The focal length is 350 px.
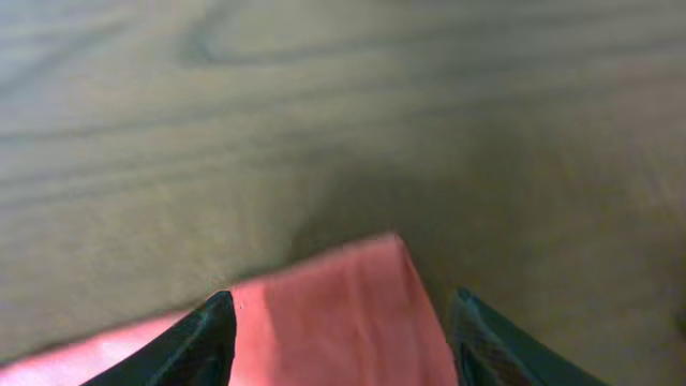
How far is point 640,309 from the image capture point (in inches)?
4.08

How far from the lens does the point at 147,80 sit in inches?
6.39

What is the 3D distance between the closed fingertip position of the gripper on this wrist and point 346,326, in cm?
2.3

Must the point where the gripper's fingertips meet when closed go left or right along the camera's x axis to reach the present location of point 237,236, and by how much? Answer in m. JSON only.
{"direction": "left", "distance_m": 0.039}

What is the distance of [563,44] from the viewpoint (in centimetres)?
13.1

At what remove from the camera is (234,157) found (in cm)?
14.3

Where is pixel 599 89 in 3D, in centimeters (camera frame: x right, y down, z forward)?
(9.4, -3.7, 12.4)

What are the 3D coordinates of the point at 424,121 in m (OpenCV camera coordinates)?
(0.032, -0.027, 0.132)

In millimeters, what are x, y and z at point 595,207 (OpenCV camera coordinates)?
(84, 5, 114)

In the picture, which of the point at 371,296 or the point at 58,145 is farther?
the point at 58,145

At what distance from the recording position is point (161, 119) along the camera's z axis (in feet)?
0.51

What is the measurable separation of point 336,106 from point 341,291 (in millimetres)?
72

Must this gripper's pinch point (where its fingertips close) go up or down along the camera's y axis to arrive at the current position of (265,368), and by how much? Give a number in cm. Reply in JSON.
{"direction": "down", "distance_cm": 2.4}

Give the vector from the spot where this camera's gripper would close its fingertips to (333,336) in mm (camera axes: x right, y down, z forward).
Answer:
(-2, 13, 20)

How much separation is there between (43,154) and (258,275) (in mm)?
124

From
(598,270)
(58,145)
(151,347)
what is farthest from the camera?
(58,145)

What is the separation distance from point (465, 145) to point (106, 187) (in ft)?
0.49

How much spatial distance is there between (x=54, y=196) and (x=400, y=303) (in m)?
0.16

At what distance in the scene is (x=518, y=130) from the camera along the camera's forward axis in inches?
4.92

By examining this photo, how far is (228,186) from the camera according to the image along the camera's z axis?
0.458 feet

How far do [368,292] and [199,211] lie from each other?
2.90 inches

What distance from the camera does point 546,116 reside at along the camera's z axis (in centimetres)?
12.5

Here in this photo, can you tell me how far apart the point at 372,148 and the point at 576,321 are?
0.284ft

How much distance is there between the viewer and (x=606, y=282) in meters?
0.11

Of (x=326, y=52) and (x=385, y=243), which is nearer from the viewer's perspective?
(x=385, y=243)

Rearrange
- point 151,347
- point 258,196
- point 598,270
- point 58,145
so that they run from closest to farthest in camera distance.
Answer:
point 151,347, point 598,270, point 258,196, point 58,145
